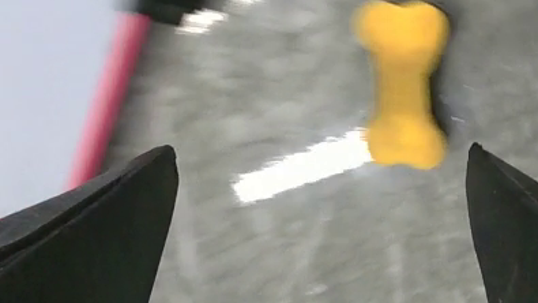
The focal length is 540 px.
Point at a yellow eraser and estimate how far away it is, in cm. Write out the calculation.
Pixel: (403, 37)
Endpoints: (398, 162), (402, 4)
Apparent size = √((402 - 398)² + (162 - 4)²) = 158 px
Real size ≈ 6.9 cm
Distance = focal length × real size / apparent size = 540 × 6.9 / 158 = 23.6 cm
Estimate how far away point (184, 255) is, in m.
0.319
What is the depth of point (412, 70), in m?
0.224
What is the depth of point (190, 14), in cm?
24.9
